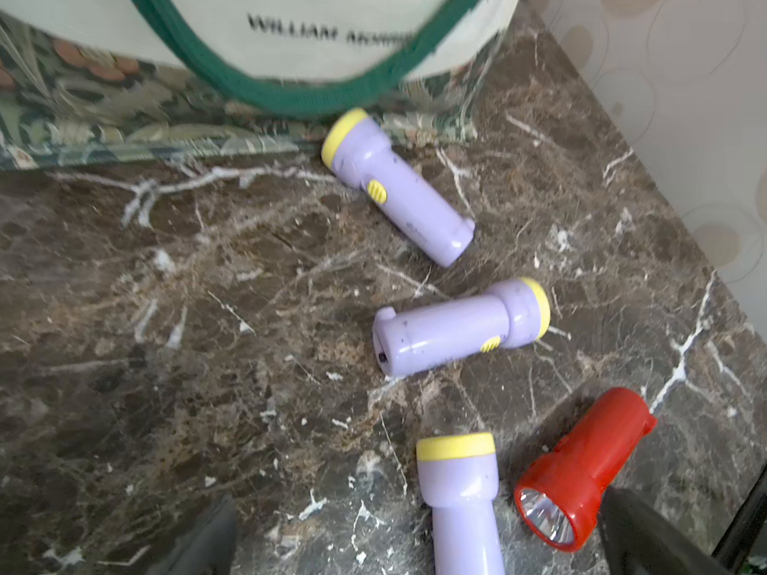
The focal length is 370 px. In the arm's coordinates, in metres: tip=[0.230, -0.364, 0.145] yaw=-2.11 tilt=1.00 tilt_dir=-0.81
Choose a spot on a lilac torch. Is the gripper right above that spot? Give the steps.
Lilac torch: pixel (428, 336)
Spot straight below the gripper: (324, 509)
Offset right in the picture ≈ 0.046 m
Offset up in the picture ≈ 0.087 m
Picture right, in the arm's axes = (cos(yaw), sin(yaw)) = (cos(-2.11), sin(-2.11)) = (-0.513, -0.858)
Picture up, in the arm's axes = (-sin(yaw), cos(yaw)) = (0.858, -0.513)
Move = offset right × picture right + offset up × picture up = 0.046 × (-0.513, -0.858) + 0.087 × (0.858, -0.513) = (0.051, -0.084) m
New position = tip + move = (0.230, -0.364) + (0.051, -0.084) = (0.281, -0.448) m
Distance to move = √(0.051² + (-0.084)²) = 0.098 m
Lined up (within 0.02 m)? 0.098 ≥ 0.02, so no
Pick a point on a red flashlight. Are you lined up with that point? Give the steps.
Red flashlight: pixel (568, 477)
Spot straight below the gripper: (324, 509)
Offset right in the picture ≈ 0.135 m
Offset up in the picture ≈ 0.016 m
Picture right, in the arm's axes = (cos(yaw), sin(yaw)) = (cos(-2.11), sin(-2.11)) = (-0.513, -0.858)
Picture up, in the arm's axes = (-sin(yaw), cos(yaw)) = (0.858, -0.513)
Move = offset right × picture right + offset up × picture up = 0.135 × (-0.513, -0.858) + 0.016 × (0.858, -0.513) = (-0.056, -0.124) m
New position = tip + move = (0.230, -0.364) + (-0.056, -0.124) = (0.174, -0.488) m
Distance to move = √((-0.056)² + (-0.124)²) = 0.136 m
Lined up (within 0.02 m)? 0.136 ≥ 0.02, so no
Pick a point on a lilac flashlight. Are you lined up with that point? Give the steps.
Lilac flashlight: pixel (361, 158)
Spot straight below the gripper: (324, 509)
Offset right in the picture ≈ -0.004 m
Offset up in the picture ≈ 0.203 m
Picture right, in the arm's axes = (cos(yaw), sin(yaw)) = (cos(-2.11), sin(-2.11)) = (-0.513, -0.858)
Picture up, in the arm's axes = (-sin(yaw), cos(yaw)) = (0.858, -0.513)
Move = offset right × picture right + offset up × picture up = -0.004 × (-0.513, -0.858) + 0.203 × (0.858, -0.513) = (0.176, -0.101) m
New position = tip + move = (0.230, -0.364) + (0.176, -0.101) = (0.406, -0.465) m
Distance to move = √(0.176² + (-0.101)²) = 0.203 m
Lined up (within 0.02 m)? 0.203 ≥ 0.02, so no
